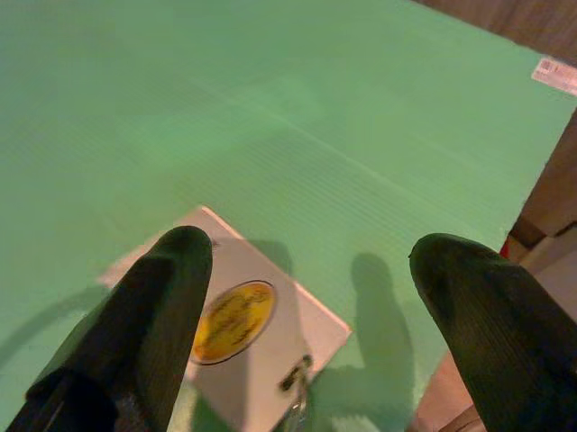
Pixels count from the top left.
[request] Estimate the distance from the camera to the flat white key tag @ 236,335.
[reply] 132 millimeters
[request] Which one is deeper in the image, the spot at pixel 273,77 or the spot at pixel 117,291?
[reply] the spot at pixel 273,77
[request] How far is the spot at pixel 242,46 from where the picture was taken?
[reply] 219 millimeters
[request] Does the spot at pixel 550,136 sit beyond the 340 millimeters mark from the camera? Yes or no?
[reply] no
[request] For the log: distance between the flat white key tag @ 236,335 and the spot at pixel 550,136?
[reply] 188 millimeters
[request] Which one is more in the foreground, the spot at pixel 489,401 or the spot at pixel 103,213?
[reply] the spot at pixel 489,401
